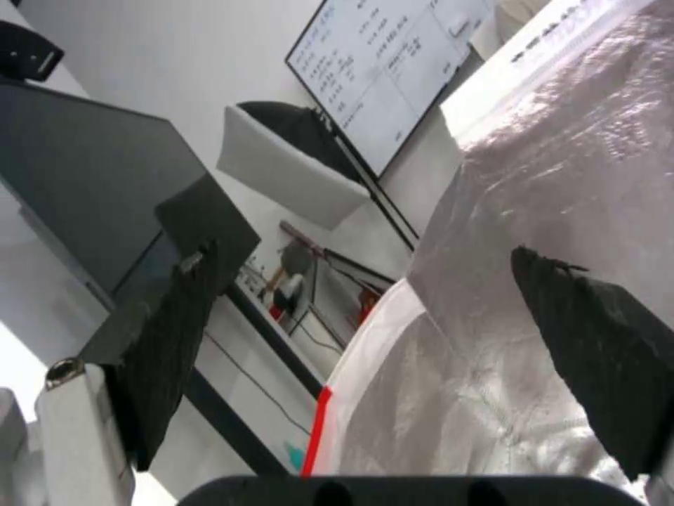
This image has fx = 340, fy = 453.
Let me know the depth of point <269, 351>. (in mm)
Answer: Roughly 1508 millimeters from the viewpoint.
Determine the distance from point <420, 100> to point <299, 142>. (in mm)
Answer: Approximately 1413 millimeters.
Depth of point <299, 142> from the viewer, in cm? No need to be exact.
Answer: It's 165 centimeters away.
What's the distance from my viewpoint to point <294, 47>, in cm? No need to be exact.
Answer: It's 256 centimeters away.
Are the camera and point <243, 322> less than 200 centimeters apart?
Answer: yes
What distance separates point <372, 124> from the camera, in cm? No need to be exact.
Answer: Approximately 269 centimeters.
